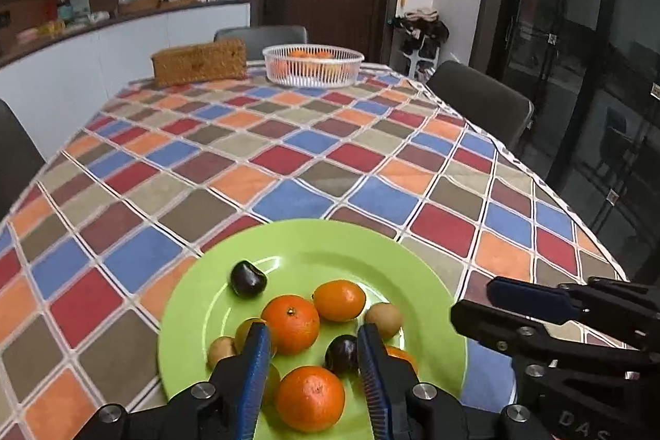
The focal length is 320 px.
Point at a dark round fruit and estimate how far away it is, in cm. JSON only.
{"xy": [249, 281], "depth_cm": 23.2}
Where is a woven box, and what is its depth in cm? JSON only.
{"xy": [177, 66], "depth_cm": 66.7}
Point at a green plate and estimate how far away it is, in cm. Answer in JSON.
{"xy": [301, 255], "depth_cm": 27.1}
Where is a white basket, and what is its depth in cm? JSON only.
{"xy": [338, 70], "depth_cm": 68.7}
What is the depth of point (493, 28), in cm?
124.1
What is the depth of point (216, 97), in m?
0.610
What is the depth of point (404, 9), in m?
1.650
